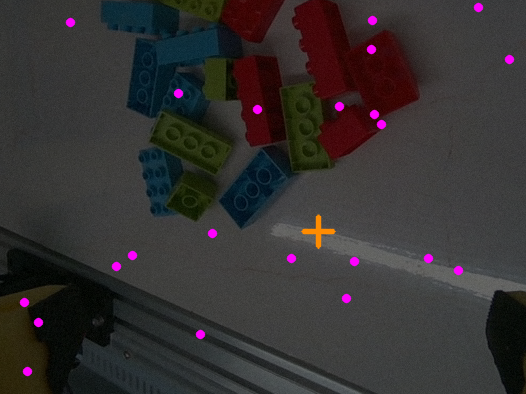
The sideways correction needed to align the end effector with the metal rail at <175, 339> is 11.0 cm left.
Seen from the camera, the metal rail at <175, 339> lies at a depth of 42.8 cm.
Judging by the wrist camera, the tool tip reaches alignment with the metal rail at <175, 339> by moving down.
